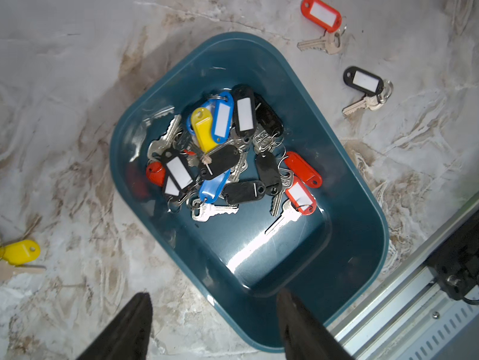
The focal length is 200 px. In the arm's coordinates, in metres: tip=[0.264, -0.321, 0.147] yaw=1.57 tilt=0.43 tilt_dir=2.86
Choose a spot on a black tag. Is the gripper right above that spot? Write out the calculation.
Black tag: pixel (225, 158)
Spot straight below the gripper: (200, 228)
Gap right in the picture ≈ 0.027 m
Gap up in the picture ≈ 0.073 m
Picture right, in the arm's axes = (cos(yaw), sin(yaw)) = (cos(1.57), sin(1.57)) = (0.001, 1.000)
Picture up, in the arm's axes = (-sin(yaw), cos(yaw)) = (-1.000, 0.001)
Move = gap right · picture right + gap up · picture up = 0.027 · (0.001, 1.000) + 0.073 · (-1.000, 0.001) = (-0.073, 0.027) m
Goal = tip + move = (0.264, -0.321) + (-0.073, 0.027) = (0.191, -0.294) m
Distance to move = √((-0.073)² + 0.027²) = 0.078 m
Lined up (within 0.02 m)? 0.078 ≥ 0.02, so no
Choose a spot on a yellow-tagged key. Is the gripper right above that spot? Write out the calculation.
Yellow-tagged key: pixel (201, 118)
Spot straight below the gripper: (200, 228)
Gap right in the picture ≈ 0.001 m
Gap up in the picture ≈ 0.109 m
Picture right, in the arm's axes = (cos(yaw), sin(yaw)) = (cos(1.57), sin(1.57)) = (0.001, 1.000)
Picture up, in the arm's axes = (-sin(yaw), cos(yaw)) = (-1.000, 0.001)
Move = gap right · picture right + gap up · picture up = 0.001 · (0.001, 1.000) + 0.109 · (-1.000, 0.001) = (-0.109, 0.001) m
Goal = tip + move = (0.264, -0.321) + (-0.109, 0.001) = (0.155, -0.320) m
Distance to move = √((-0.109)² + 0.001²) = 0.109 m
Lined up (within 0.02 m)? 0.109 ≥ 0.02, so no
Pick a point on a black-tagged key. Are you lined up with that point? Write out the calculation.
Black-tagged key: pixel (243, 191)
Spot straight below the gripper: (200, 228)
Gap right in the picture ≈ 0.048 m
Gap up in the picture ≈ 0.038 m
Picture right, in the arm's axes = (cos(yaw), sin(yaw)) = (cos(1.57), sin(1.57)) = (0.001, 1.000)
Picture up, in the arm's axes = (-sin(yaw), cos(yaw)) = (-1.000, 0.001)
Move = gap right · picture right + gap up · picture up = 0.048 · (0.001, 1.000) + 0.038 · (-1.000, 0.001) = (-0.038, 0.048) m
Goal = tip + move = (0.264, -0.321) + (-0.038, 0.048) = (0.226, -0.273) m
Distance to move = √((-0.038)² + 0.048²) = 0.061 m
Lined up (within 0.02 m)? 0.061 ≥ 0.02, so no
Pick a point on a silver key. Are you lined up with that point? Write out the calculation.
Silver key: pixel (291, 215)
Spot straight below the gripper: (200, 228)
Gap right in the picture ≈ 0.107 m
Gap up in the picture ≈ 0.011 m
Picture right, in the arm's axes = (cos(yaw), sin(yaw)) = (cos(1.57), sin(1.57)) = (0.001, 1.000)
Picture up, in the arm's axes = (-sin(yaw), cos(yaw)) = (-1.000, 0.001)
Move = gap right · picture right + gap up · picture up = 0.107 · (0.001, 1.000) + 0.011 · (-1.000, 0.001) = (-0.011, 0.107) m
Goal = tip + move = (0.264, -0.321) + (-0.011, 0.107) = (0.253, -0.214) m
Distance to move = √((-0.011)² + 0.107²) = 0.108 m
Lined up (within 0.02 m)? 0.108 ≥ 0.02, so no
